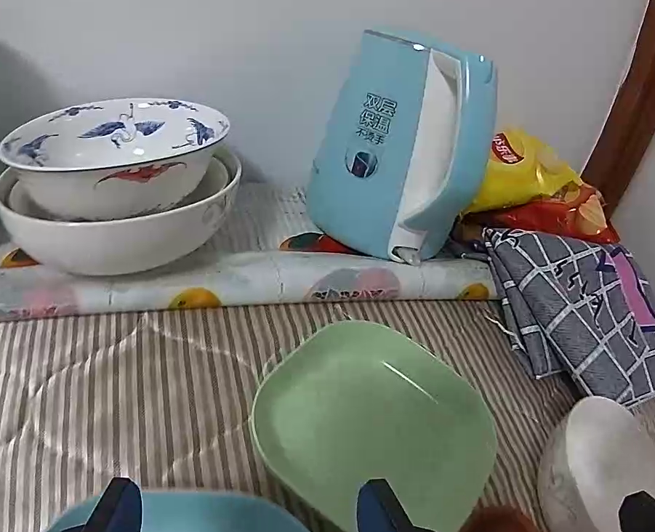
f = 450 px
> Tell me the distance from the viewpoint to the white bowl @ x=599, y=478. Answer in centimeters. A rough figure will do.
27
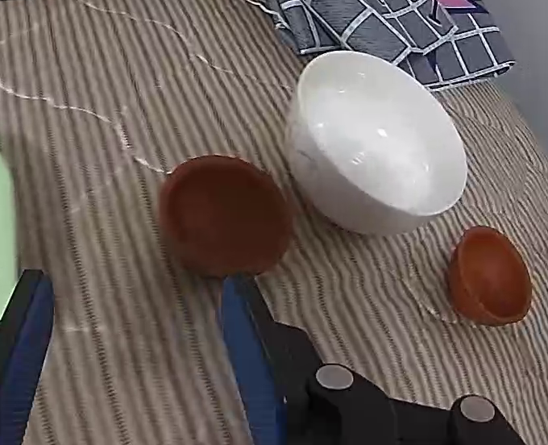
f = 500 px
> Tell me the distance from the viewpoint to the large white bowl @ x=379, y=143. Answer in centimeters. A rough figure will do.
34
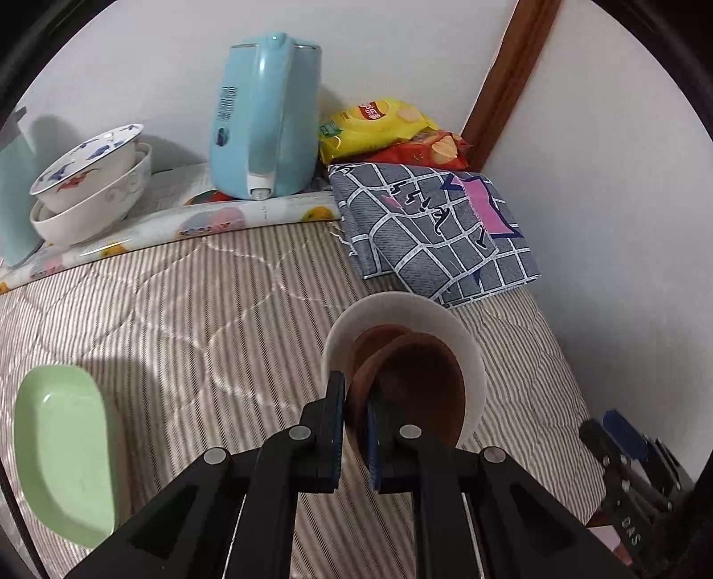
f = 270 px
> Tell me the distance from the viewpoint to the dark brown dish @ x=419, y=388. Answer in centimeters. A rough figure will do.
13
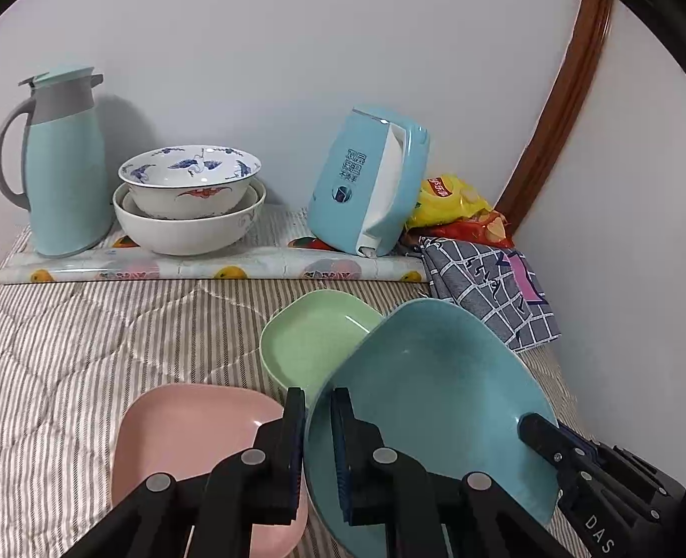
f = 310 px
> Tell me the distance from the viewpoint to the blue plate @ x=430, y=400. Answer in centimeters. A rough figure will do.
15
